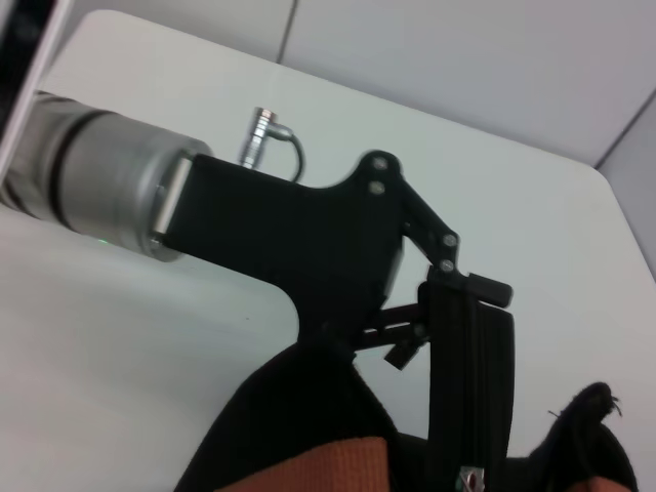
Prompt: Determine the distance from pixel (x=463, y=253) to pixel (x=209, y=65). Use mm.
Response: 311 mm

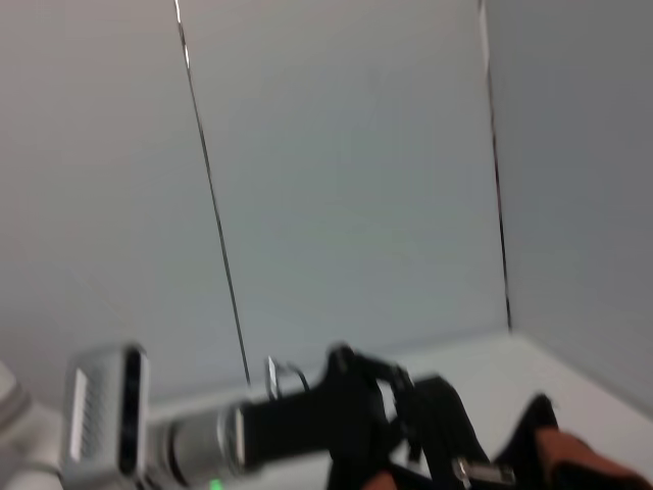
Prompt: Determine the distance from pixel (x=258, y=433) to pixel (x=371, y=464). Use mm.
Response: 80 mm

